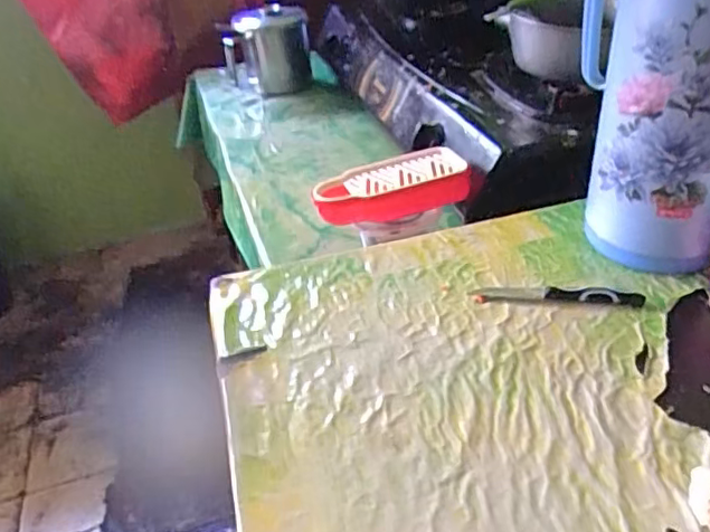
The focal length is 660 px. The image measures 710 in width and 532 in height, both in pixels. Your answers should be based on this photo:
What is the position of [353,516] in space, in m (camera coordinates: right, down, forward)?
(0.000, 0.161, 0.432)

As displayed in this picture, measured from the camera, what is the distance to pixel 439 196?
0.745 m

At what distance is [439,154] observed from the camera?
802 mm

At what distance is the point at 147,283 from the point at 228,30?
97.2cm

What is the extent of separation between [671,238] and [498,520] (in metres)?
0.321

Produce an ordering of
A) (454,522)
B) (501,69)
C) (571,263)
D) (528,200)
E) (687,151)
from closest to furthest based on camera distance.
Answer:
(454,522) < (687,151) < (571,263) < (528,200) < (501,69)

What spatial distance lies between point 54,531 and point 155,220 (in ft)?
2.928

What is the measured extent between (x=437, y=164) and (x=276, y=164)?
372 mm

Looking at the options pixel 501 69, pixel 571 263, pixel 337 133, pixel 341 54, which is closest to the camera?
pixel 571 263

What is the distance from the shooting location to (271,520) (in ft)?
1.441

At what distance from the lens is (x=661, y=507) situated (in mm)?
411

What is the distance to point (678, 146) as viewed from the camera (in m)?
0.531

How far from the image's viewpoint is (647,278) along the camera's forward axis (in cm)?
60.5

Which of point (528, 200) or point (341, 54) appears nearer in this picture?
point (528, 200)

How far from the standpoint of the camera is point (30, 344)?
1814 millimetres

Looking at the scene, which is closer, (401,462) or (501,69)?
(401,462)

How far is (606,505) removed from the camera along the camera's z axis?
1.369ft

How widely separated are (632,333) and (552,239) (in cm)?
15.0

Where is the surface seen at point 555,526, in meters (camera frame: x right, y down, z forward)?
(0.126, 0.164, 0.409)

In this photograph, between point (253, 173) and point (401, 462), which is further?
point (253, 173)

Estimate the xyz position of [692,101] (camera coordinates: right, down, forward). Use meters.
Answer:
(0.274, -0.134, 0.510)

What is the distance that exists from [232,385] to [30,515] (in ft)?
3.582

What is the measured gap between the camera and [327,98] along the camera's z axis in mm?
1239
